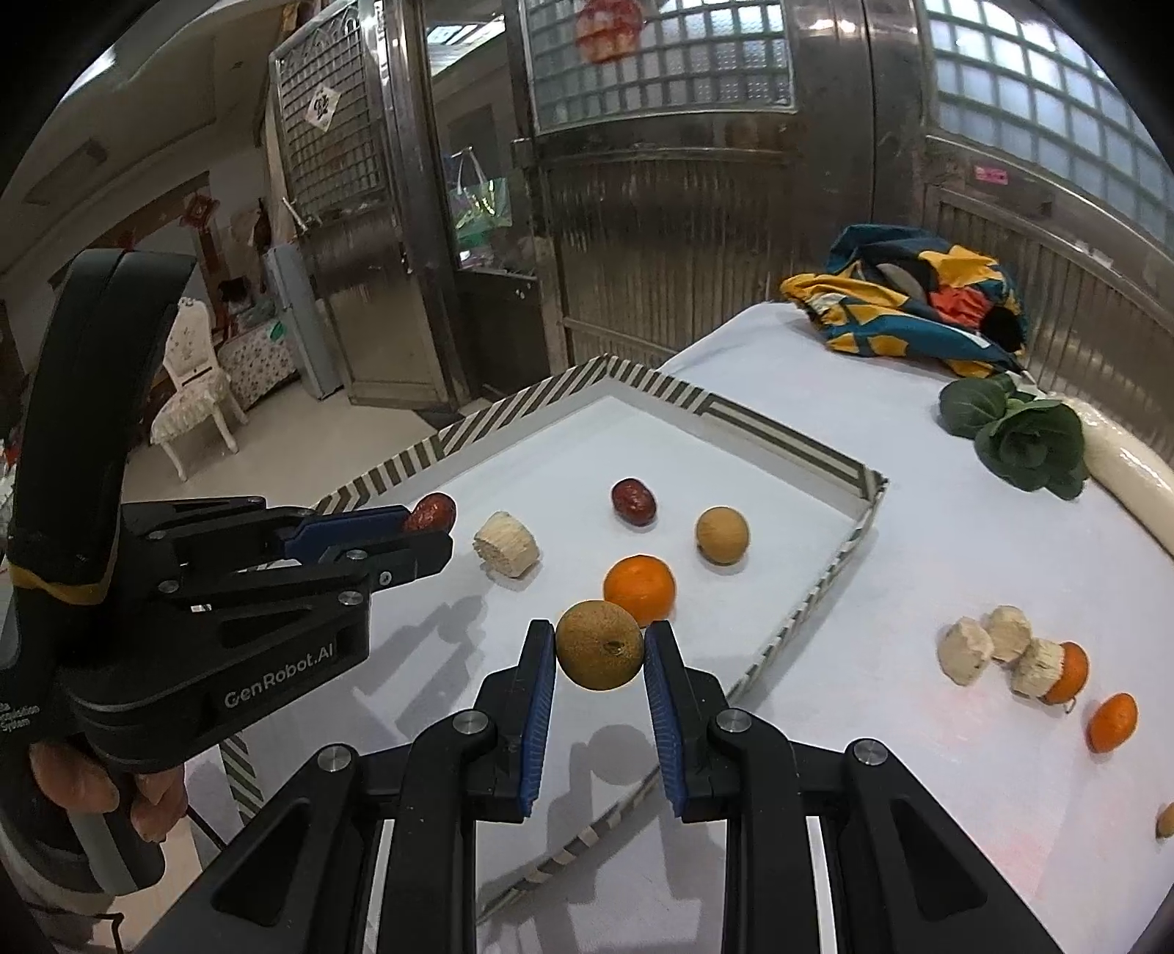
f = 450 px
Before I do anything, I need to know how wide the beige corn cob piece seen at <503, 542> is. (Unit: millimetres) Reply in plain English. The beige corn cob piece seen at <503, 542> has a width of 31mm.
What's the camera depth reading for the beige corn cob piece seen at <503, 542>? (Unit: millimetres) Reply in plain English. The distance between the lens and the beige corn cob piece seen at <503, 542> is 208mm.
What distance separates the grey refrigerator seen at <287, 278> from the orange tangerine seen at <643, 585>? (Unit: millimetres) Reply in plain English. Straight-line distance, the grey refrigerator seen at <287, 278> to the orange tangerine seen at <643, 585>: 2621mm.
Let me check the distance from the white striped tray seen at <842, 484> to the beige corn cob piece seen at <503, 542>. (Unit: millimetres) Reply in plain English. The segment joining the white striped tray seen at <842, 484> and the beige corn cob piece seen at <503, 542> has a length of 189mm.
